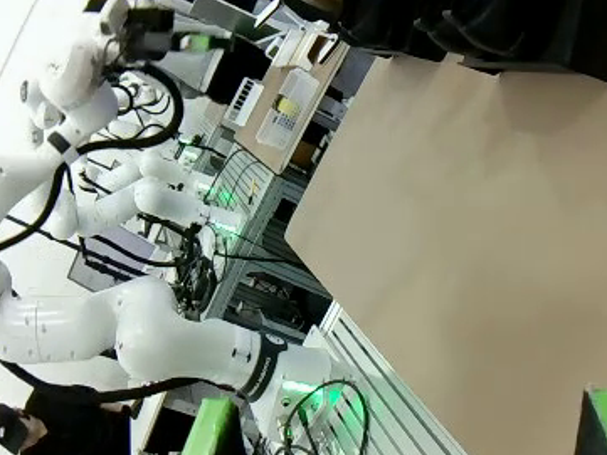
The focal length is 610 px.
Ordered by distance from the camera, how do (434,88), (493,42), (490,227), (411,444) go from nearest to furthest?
1. (493,42)
2. (490,227)
3. (411,444)
4. (434,88)

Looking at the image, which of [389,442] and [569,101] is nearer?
[569,101]

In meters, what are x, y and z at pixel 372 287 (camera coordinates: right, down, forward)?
(0.093, 0.082, 0.817)

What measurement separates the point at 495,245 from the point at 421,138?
0.30m

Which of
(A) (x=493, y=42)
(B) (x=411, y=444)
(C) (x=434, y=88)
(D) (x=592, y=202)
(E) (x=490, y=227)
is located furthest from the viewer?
(C) (x=434, y=88)

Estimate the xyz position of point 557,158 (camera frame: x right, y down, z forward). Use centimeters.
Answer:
(25.7, -7.2, 58.1)

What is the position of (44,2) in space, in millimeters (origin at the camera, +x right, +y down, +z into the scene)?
(-1672, -1411, 3455)

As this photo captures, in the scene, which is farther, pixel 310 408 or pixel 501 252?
pixel 310 408

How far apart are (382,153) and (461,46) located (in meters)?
0.35

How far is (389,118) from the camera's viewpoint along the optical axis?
1015mm

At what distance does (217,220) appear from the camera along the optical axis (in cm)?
247.4

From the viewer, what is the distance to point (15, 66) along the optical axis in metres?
3.49

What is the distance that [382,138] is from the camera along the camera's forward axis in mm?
1007

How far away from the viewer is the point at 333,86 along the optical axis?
7.854ft

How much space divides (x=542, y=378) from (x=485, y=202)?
0.25 metres

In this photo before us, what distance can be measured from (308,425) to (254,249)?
1.16 meters

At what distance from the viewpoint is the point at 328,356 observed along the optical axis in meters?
1.14

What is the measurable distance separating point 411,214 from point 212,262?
1591mm

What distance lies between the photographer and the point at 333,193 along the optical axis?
1.09 m

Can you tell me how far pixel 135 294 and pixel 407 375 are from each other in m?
0.52

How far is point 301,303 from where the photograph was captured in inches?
112.51

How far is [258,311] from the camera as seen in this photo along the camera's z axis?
2797 millimetres

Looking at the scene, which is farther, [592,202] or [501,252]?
[501,252]
